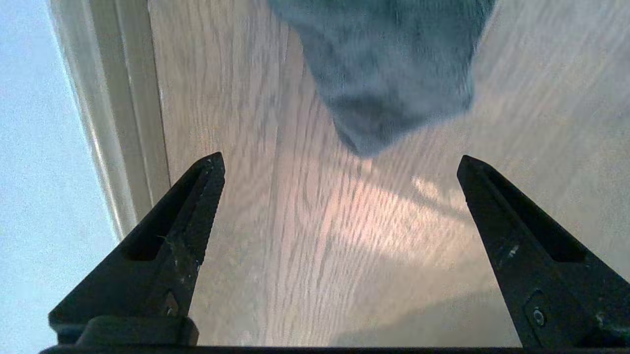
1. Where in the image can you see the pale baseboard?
(118, 122)
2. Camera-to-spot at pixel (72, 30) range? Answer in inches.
8.5
